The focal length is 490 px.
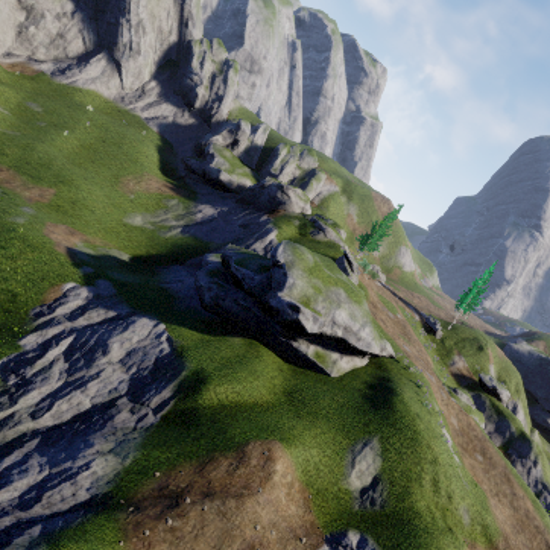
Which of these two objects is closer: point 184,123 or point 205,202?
point 205,202

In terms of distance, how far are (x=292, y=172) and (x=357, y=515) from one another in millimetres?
50956

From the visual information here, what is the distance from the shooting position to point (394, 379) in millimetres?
36415

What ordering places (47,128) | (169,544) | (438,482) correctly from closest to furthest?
(169,544) → (438,482) → (47,128)

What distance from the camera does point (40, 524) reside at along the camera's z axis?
21.1m

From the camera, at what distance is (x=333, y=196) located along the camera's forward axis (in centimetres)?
7097

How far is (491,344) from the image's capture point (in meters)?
61.2

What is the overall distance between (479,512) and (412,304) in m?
36.2

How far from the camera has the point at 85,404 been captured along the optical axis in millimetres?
29851

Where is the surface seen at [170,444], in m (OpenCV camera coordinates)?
(-5.20, 8.86, 26.75)

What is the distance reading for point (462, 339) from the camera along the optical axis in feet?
195

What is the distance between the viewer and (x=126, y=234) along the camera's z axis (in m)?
50.8

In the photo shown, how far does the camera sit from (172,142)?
71.0m

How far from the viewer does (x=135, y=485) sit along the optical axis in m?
24.2

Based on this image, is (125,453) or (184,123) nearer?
(125,453)

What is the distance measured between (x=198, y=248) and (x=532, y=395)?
159 feet

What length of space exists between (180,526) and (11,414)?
12688 millimetres

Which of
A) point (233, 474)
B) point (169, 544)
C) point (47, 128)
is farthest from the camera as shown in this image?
point (47, 128)

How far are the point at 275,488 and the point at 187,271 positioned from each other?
2601cm

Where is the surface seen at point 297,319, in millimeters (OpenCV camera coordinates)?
(1693, 3035, 33237)

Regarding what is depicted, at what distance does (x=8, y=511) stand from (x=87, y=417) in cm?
707

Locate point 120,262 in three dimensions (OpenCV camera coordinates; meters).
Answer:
(-13.03, -1.15, 45.46)

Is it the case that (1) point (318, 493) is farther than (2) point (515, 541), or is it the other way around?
(2) point (515, 541)
